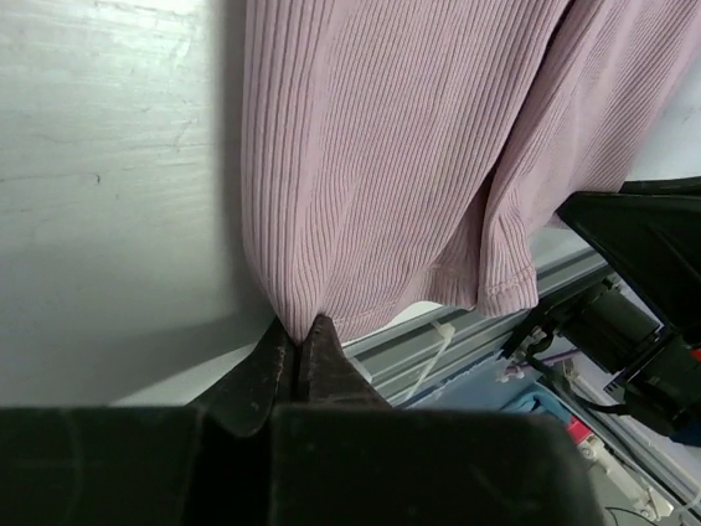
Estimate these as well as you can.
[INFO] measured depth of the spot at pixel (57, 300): 9.0cm
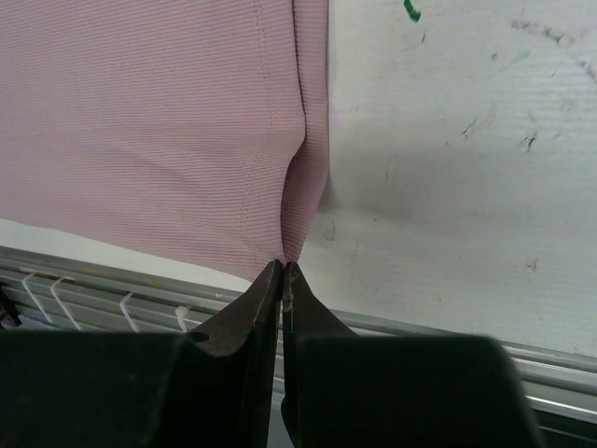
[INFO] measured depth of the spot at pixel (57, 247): 31.7cm
